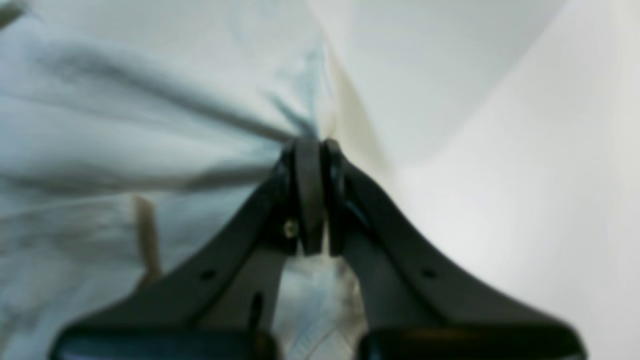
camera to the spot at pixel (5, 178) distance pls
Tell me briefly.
The spot at pixel (5, 178) lies at roughly 12.1 centimeters from the camera.
